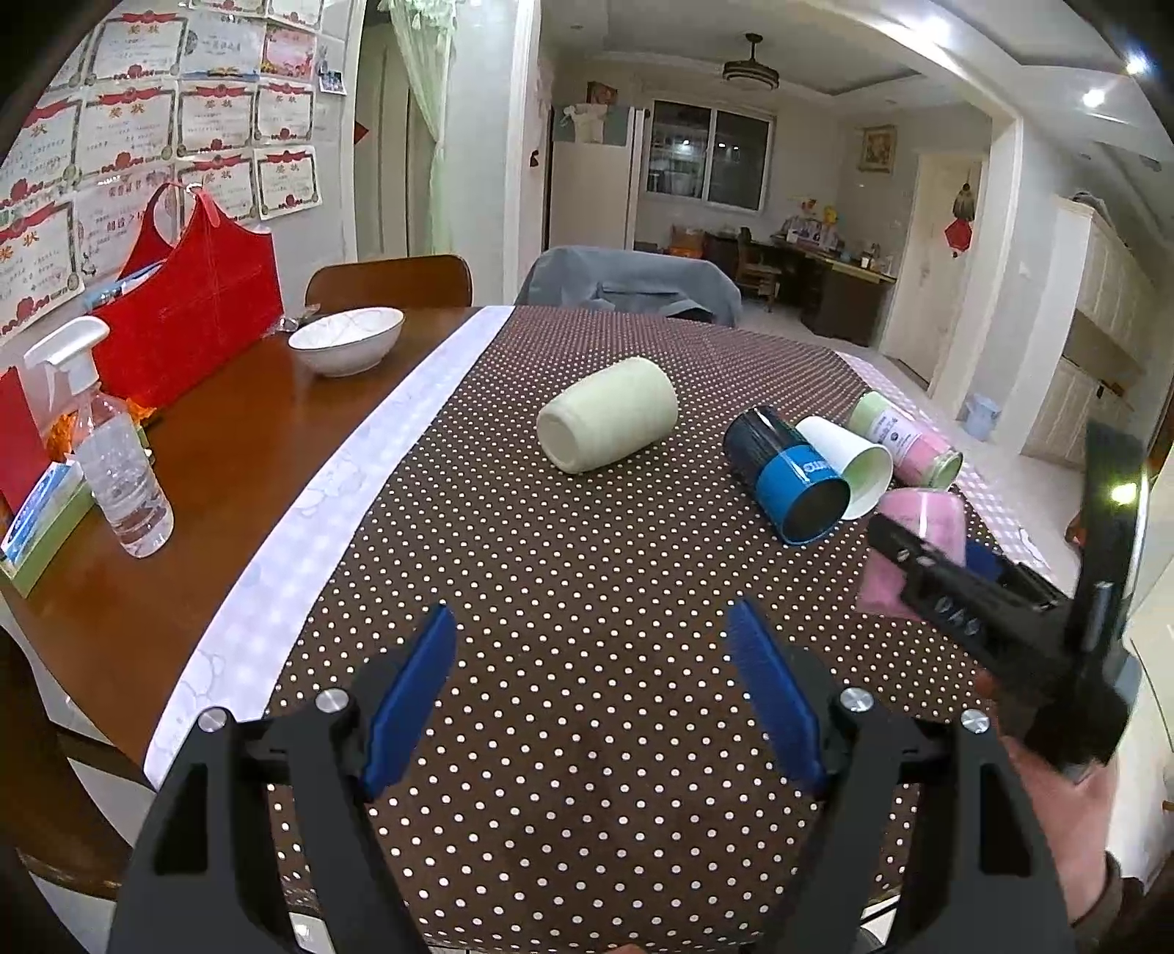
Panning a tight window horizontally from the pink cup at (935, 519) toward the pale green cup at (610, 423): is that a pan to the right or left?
left
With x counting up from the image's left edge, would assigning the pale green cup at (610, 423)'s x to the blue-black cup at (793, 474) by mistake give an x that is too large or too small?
too small
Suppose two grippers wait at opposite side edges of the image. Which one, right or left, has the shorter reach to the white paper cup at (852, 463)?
right
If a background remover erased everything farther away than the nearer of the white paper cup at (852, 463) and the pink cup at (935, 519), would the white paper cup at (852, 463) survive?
no
